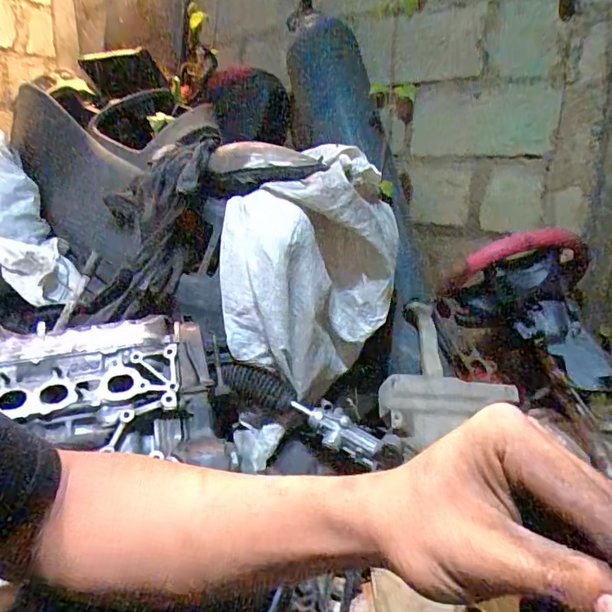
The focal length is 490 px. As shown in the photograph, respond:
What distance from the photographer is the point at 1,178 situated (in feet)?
4.291

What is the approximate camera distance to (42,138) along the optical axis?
1.403 m

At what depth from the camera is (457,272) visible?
3.445ft

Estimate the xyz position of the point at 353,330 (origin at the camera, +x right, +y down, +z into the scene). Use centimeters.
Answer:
(10.2, 5.2, 105.7)

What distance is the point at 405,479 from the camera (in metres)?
0.220

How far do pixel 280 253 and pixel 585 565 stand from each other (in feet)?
2.621

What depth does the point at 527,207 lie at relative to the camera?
1229mm

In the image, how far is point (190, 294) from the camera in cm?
128.9

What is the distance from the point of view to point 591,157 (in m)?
1.067

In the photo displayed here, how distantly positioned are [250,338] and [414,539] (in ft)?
2.660

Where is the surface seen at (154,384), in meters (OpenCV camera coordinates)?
(-0.242, 0.126, 0.790)

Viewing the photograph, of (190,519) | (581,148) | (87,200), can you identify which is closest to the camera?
(190,519)

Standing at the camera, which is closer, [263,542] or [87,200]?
[263,542]

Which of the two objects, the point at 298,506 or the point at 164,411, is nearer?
the point at 298,506

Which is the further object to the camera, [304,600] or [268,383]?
[268,383]

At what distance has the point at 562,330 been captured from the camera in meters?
1.054

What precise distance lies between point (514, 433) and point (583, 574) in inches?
2.01

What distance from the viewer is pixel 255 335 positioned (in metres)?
0.993

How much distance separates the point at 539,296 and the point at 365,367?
39.7cm

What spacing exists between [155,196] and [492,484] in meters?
1.195

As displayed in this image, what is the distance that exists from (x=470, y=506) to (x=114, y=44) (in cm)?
162.3

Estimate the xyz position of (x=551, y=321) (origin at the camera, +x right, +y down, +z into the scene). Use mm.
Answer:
(523, 32, 1052)

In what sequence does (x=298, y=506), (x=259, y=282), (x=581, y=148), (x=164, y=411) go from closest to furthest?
(x=298, y=506) → (x=164, y=411) → (x=259, y=282) → (x=581, y=148)
